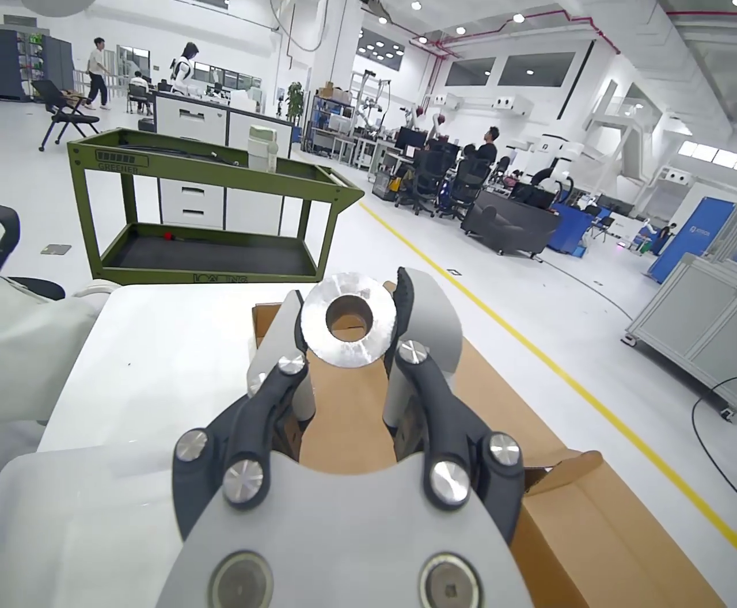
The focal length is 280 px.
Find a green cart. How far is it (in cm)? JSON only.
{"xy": [147, 252], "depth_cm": 90.4}
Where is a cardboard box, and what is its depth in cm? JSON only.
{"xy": [587, 543], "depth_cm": 26.8}
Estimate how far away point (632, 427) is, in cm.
135.7
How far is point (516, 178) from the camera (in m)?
3.605
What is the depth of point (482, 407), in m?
0.400
